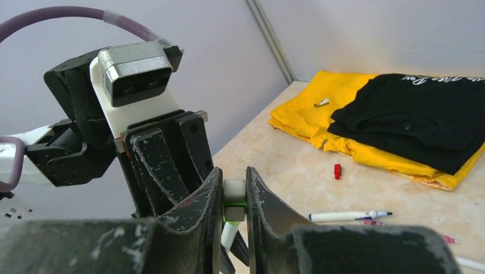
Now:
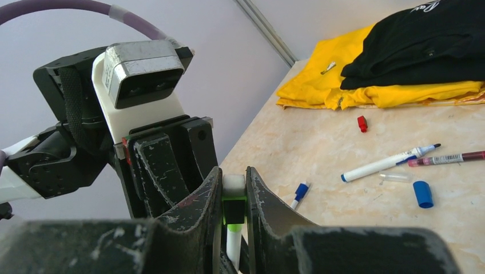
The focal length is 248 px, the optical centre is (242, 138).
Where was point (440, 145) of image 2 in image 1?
[392, 214]
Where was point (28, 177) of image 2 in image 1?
moved
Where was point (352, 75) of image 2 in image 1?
[339, 121]
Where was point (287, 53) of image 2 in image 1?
[288, 70]
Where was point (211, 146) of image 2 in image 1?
moved
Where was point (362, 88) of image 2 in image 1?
[345, 138]
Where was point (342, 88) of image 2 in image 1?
[328, 130]
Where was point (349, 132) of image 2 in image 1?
[325, 174]
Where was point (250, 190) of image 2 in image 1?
on the gripper
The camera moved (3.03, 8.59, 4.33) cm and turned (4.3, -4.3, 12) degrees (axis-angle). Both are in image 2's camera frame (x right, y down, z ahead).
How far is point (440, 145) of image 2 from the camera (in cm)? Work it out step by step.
Match in image 1: (392, 214)
Lens distortion: small
Without the rotation = (392, 214) rotated by (-4.3, 4.3, -12) degrees = (438, 202)
Disparity in y = 202 − 145 = 57 px
Pixels from centre = 202 − 138 = 64 px
Depth = (focal length × move down − pixels from centre × move ahead) / disparity = (248 × 8.59 − 64 × 4.33) / 57 = (2130.32 − 277.12) / 57 = 1853.2 / 57 = 32.5 cm
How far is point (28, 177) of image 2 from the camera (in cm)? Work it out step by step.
Match in image 1: it moved, so can't triangulate
Depth by eye ≈ 25.3 cm
